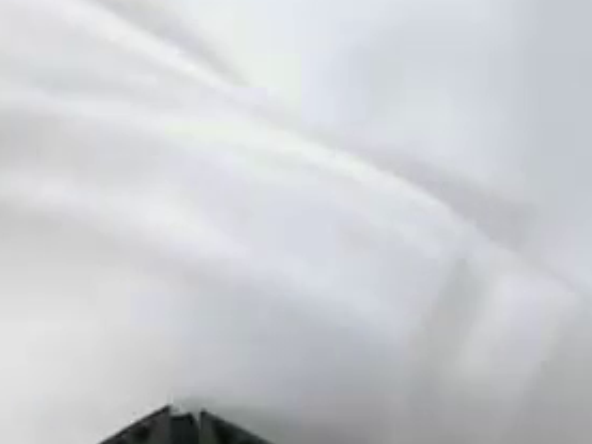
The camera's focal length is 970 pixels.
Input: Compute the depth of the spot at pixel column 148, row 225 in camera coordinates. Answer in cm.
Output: 13.4 cm
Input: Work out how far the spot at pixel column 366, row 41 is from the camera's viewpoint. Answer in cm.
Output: 12.7 cm
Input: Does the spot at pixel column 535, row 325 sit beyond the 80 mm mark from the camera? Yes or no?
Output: yes
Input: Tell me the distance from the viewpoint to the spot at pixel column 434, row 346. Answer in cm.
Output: 13.8 cm
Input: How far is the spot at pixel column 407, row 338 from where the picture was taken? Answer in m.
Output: 0.138 m
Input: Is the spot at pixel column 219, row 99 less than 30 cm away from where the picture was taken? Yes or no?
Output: yes
